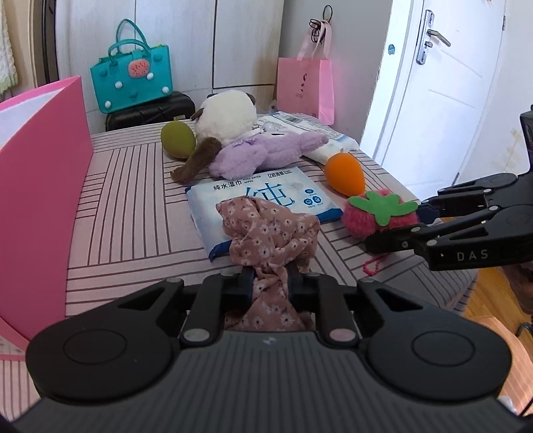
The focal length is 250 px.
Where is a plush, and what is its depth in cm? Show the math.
Location: (267, 151)
Opposite edges: (209, 167), (325, 135)
Size in pixels = sqrt((325 - 209)**2 + (167 - 135)**2) = 120 px
Physical size ~ 12.2 cm
Depth = focal length * physical size / size in pixels = 250 * 12.2 / 120 = 25.4 cm
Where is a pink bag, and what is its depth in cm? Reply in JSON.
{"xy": [304, 80], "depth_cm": 90.6}
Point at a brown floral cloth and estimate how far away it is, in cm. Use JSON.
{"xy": [270, 236], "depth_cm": 14.3}
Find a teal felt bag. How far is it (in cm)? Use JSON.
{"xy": [132, 78], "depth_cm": 70.6}
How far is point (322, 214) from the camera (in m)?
0.212
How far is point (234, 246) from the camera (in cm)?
13.8
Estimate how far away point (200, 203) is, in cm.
20.9
